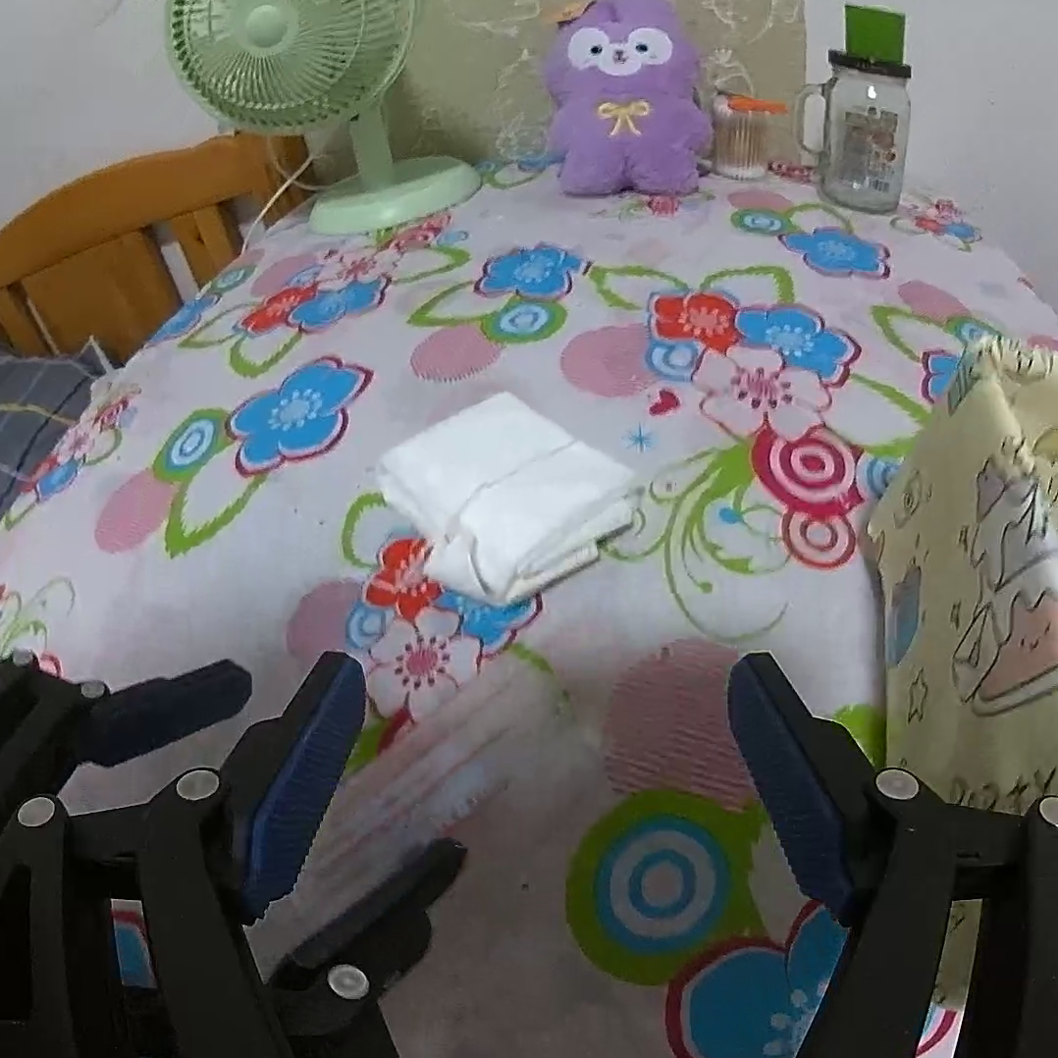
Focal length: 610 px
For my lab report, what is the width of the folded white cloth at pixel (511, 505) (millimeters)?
The folded white cloth at pixel (511, 505): about 71 millimeters.

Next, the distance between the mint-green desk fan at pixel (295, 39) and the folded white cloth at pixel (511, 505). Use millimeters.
About 394 millimeters.

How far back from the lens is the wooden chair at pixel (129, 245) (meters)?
About 0.671 meters.

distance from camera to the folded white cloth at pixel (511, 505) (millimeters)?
Maybe 203 millimeters.

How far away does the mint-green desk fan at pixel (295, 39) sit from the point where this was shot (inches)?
I'd estimate 12.4 inches.

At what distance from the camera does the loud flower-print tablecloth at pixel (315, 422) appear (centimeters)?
The camera is 29.6 centimeters from the loud flower-print tablecloth at pixel (315, 422).

